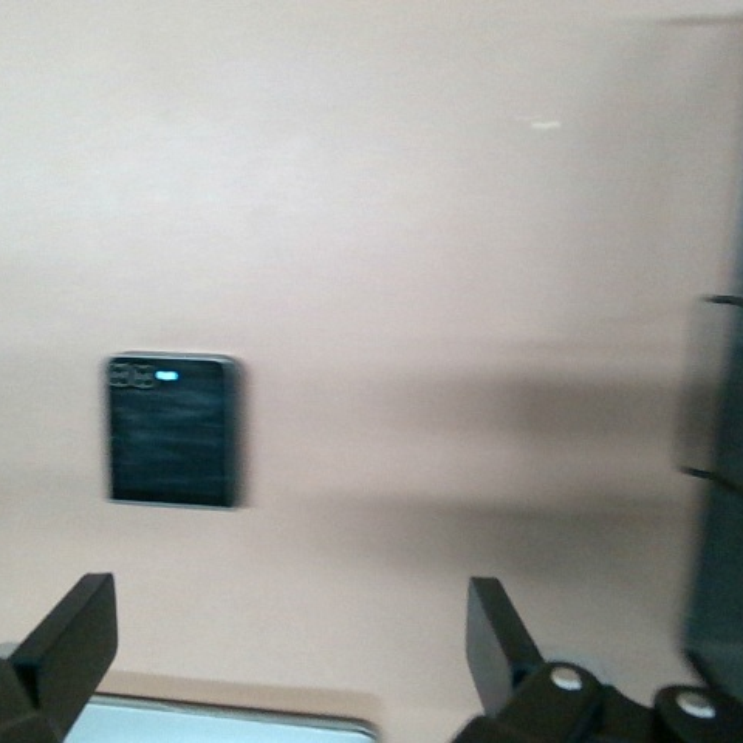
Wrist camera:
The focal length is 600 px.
[request] Where would the black phone land, bottom or top, once the image is given a quarter-turn counterclockwise?
[A] top [B] bottom
[reply] B
[request] Is the claim 'the black phone is not on the right side of the photo' correct?
[A] yes [B] no
[reply] A
